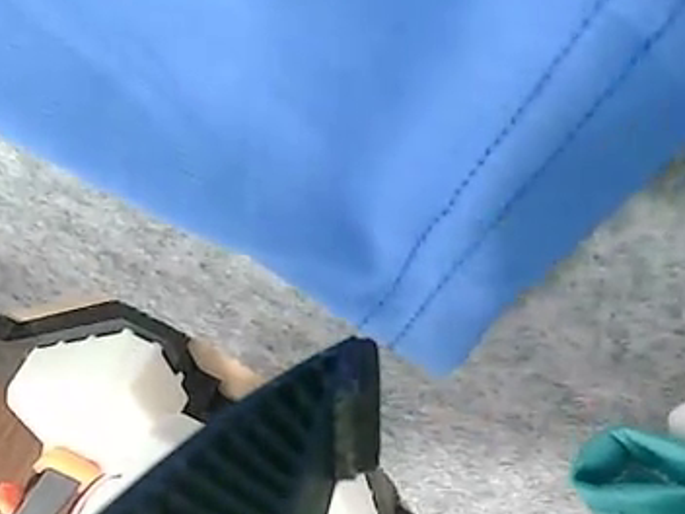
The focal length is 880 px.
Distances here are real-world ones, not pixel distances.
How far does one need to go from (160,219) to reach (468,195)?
0.221ft

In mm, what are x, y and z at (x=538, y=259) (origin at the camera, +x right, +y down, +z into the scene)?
(32, 1, 141)

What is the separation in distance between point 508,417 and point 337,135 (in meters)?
0.087

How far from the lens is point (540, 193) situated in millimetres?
129

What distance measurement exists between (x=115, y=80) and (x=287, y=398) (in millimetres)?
67

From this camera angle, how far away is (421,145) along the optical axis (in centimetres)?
13.3

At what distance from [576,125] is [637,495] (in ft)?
0.187

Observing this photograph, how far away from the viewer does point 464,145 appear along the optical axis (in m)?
0.129

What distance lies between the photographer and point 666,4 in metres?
0.099

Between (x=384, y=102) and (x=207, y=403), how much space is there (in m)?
0.139

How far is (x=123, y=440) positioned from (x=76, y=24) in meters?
0.131

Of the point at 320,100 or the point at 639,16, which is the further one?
the point at 320,100

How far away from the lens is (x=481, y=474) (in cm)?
22.3

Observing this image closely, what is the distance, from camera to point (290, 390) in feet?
0.376

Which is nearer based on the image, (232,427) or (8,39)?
(232,427)

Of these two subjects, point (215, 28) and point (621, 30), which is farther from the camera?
point (215, 28)

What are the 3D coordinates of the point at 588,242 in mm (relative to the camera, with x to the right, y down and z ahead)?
(40, -2, 141)

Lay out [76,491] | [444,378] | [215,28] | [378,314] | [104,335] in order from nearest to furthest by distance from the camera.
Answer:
[215,28], [378,314], [444,378], [104,335], [76,491]

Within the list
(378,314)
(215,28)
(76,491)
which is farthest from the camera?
(76,491)

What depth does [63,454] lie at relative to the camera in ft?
0.884

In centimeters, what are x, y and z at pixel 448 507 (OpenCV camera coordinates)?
(3.0, 7.0, 24.8)

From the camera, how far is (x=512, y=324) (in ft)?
0.546

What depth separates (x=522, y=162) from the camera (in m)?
0.126
